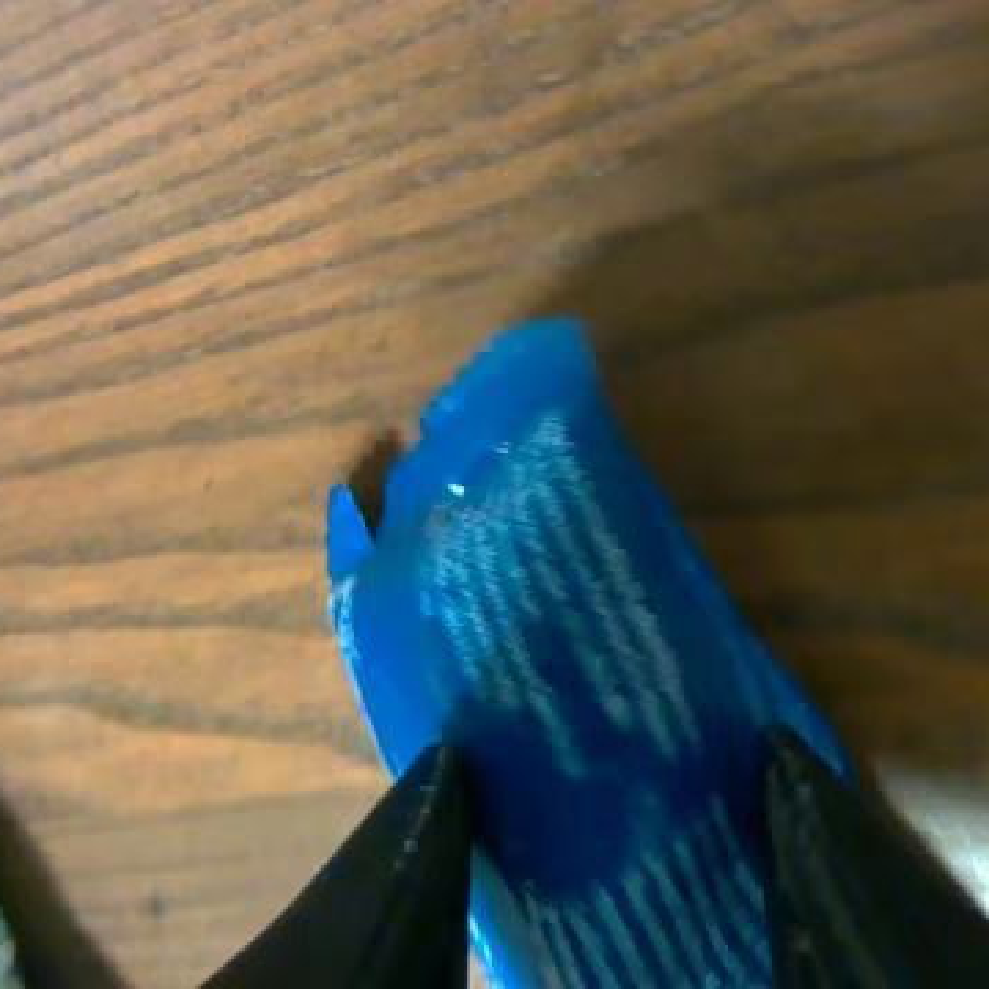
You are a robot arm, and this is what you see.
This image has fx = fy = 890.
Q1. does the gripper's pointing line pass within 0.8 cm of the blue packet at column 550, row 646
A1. No.

